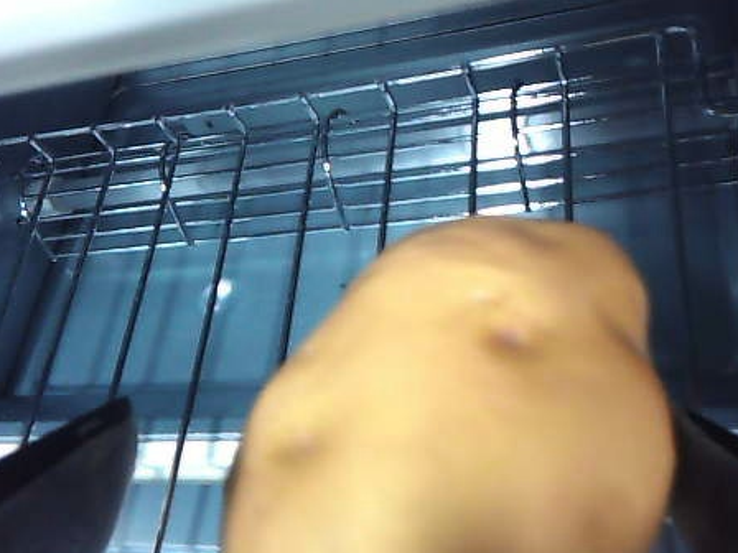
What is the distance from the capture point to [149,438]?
253 mm

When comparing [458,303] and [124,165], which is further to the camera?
[124,165]

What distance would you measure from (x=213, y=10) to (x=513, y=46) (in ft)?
0.73

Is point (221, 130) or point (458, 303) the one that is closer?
point (458, 303)

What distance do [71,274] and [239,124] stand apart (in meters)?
0.09

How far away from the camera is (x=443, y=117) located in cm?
27.9

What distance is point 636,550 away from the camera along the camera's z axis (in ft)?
0.29

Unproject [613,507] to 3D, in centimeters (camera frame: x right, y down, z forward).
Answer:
(2.8, 2.7, 8.6)

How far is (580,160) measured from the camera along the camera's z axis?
26.4 cm

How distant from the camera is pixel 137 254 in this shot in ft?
0.99

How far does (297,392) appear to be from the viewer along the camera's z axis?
3.81 inches

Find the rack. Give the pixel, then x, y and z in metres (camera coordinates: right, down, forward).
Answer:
(272,211), at (-0.038, -0.026, 0.293)

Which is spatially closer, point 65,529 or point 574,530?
point 574,530

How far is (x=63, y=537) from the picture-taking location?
10.7 cm

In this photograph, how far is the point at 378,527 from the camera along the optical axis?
0.08 m

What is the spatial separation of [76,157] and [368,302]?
9.10 inches

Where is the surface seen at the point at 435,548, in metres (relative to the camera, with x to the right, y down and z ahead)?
(0.007, 0.029, 0.078)

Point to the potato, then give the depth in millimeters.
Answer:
(452,443), 83 millimeters

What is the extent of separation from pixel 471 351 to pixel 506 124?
0.20 metres
